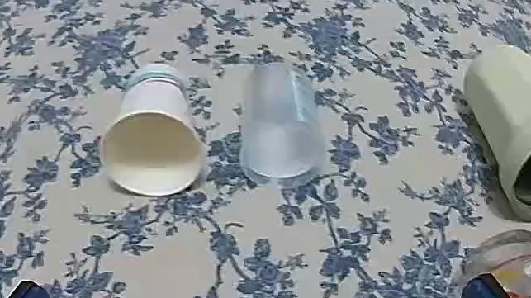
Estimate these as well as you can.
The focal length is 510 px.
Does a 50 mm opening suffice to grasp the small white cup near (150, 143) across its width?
no

